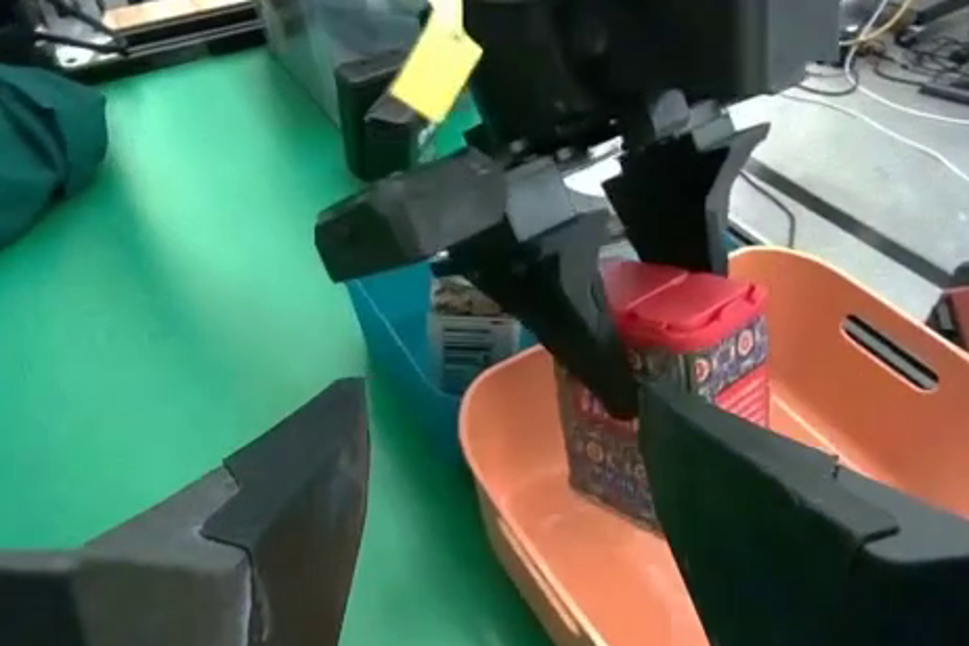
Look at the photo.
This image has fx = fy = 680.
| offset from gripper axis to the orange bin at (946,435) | right 0.203 meters, down 0.104 meters |
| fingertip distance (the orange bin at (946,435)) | 0.275 meters |
